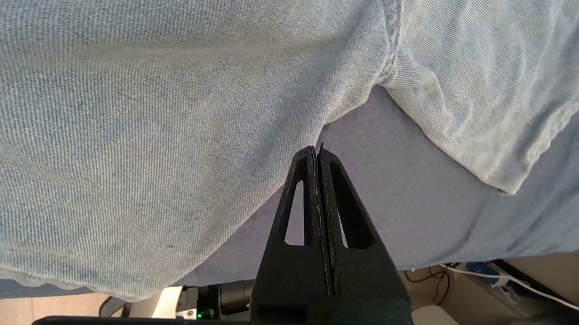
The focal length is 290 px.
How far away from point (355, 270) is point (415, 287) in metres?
1.34

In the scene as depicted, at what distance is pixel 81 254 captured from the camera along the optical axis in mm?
163

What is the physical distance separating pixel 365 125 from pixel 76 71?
16.4 centimetres

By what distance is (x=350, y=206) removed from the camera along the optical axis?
0.324ft

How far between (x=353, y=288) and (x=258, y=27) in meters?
0.13

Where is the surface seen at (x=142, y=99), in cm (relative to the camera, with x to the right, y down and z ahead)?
(-7.1, -3.3, 14.1)

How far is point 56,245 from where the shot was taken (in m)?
0.15

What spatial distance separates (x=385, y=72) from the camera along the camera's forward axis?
17.9 cm

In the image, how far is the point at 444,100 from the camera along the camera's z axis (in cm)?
21.8

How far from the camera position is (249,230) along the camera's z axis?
0.20 meters

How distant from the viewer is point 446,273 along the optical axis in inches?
50.48

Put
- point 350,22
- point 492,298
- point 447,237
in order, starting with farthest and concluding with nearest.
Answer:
1. point 492,298
2. point 447,237
3. point 350,22

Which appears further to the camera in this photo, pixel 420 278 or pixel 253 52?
pixel 420 278

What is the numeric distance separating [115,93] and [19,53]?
35 millimetres

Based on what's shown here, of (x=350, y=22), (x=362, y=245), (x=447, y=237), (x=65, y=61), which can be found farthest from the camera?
(x=447, y=237)

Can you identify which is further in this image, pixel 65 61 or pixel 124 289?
pixel 124 289

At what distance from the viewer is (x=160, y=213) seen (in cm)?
16.8

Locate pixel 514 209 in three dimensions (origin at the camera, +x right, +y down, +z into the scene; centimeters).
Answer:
(25.5, 4.8, 33.2)

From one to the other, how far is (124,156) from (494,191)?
1.095 ft

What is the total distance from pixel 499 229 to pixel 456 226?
8.1cm

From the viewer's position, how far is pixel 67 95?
129 mm

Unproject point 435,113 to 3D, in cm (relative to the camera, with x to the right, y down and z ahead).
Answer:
(10.5, -3.9, 21.3)

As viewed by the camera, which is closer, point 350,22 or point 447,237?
point 350,22
